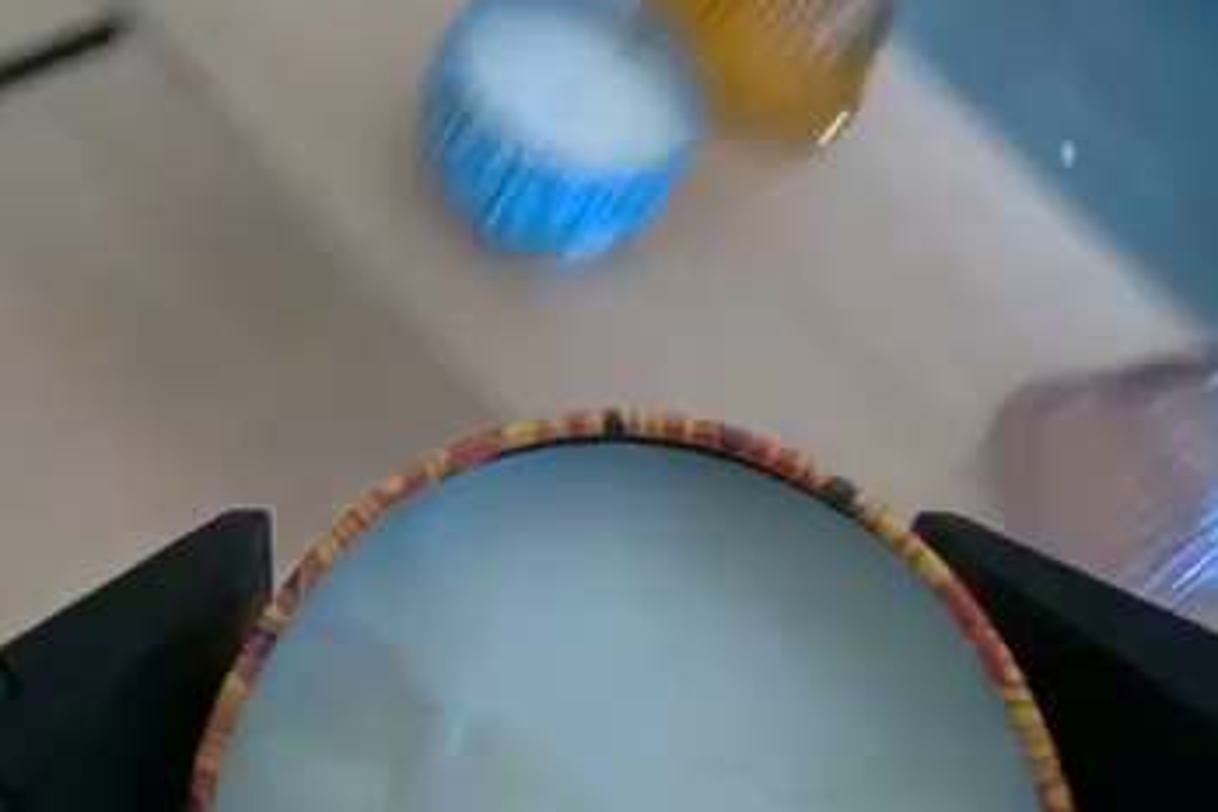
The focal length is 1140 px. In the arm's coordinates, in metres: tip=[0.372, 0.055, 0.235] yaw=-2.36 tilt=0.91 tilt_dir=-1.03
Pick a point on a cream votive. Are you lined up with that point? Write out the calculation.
Cream votive: at (614, 691)
Where the gripper would land if lowered vertically: (607, 569)
Error right in the image ≈ -0.009 m
Error up in the image ≈ -0.018 m
Image right, in the arm's axes = (cos(yaw), sin(yaw)) = (cos(-2.36), sin(-2.36)) = (-0.710, -0.704)
Image up, in the arm's axes = (-sin(yaw), cos(yaw)) = (0.704, -0.710)
Move = error right × image right + error up × image up = -0.009 × (-0.710, -0.704) + (-0.018) × (0.704, -0.710) = (-0.006, 0.019) m
Goal = tip + move = (0.372, 0.055) + (-0.006, 0.019) = (0.366, 0.074) m
Length of the move = √((-0.006)² + 0.019²) = 0.01992 m
Lined up (within 0.02 m)? 0.01992 < 0.02, so yes
